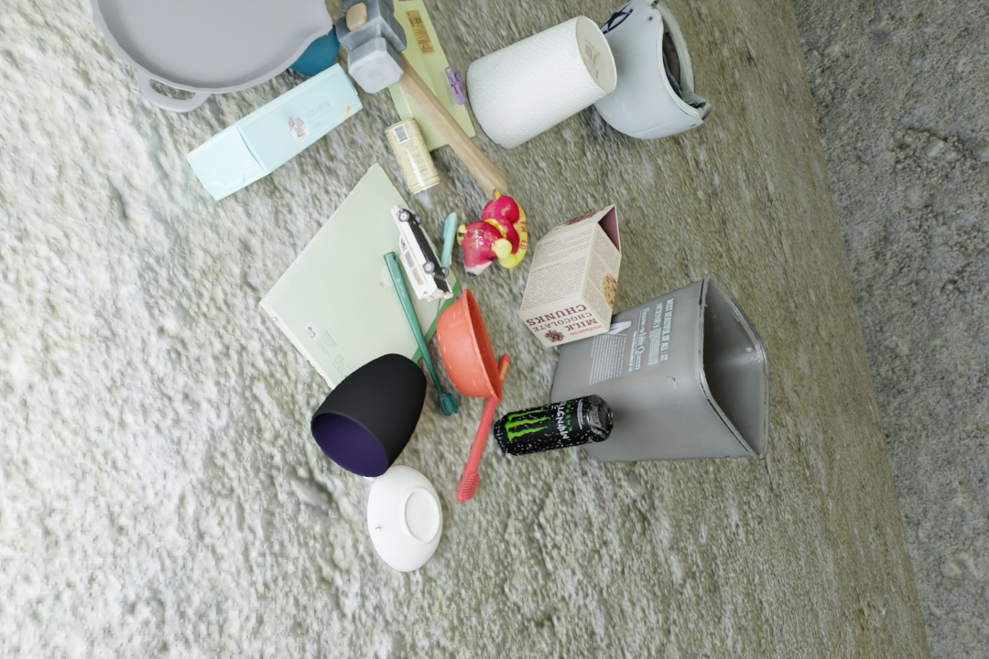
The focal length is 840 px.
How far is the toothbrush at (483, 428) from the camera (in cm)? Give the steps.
Opposite edges: (509, 356), (463, 502)
Actual size parallel to the image plane: about 17.7 cm
Size in pixels = sqrt((509 - 463)^2 + (502 - 356)^2) = 153 px
Depth = focal length * actual size / size in pixels = 840 * 17.7 / 153 = 97.2 cm
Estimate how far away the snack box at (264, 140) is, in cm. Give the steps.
Opposite edges: (198, 180), (354, 86)
Actual size parallel to the image plane: about 16.9 cm
Size in pixels = sqrt((354 - 198)^2 + (180 - 86)^2) = 182 px
Depth = focal length * actual size / size in pixels = 840 * 16.9 / 182 = 78.0 cm
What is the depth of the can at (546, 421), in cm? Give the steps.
Opposite edges: (494, 436), (613, 416)
Actual size parallel to the image plane: about 13.8 cm
Size in pixels = sqrt((613 - 494)^2 + (436 - 416)^2) = 121 px
Depth = focal length * actual size / size in pixels = 840 * 13.8 / 121 = 95.8 cm
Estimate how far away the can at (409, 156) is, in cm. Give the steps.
Opposite edges: (398, 121), (426, 190)
Actual size parallel to the image plane: about 8.4 cm
Size in pixels = sqrt((426 - 398)^2 + (190 - 121)^2) = 74 px
Depth = focal length * actual size / size in pixels = 840 * 8.4 / 74 = 95.4 cm
